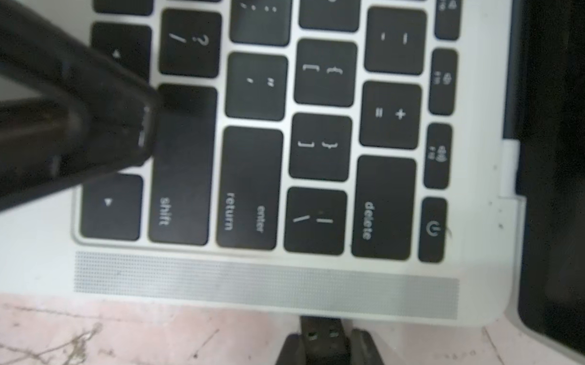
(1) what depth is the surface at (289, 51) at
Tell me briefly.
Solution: The surface at (289, 51) sits about 8.7 centimeters away.
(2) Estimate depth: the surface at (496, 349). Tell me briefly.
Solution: It's about 9.6 centimeters away.
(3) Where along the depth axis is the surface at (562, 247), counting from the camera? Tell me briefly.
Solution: About 7.4 centimeters from the camera.
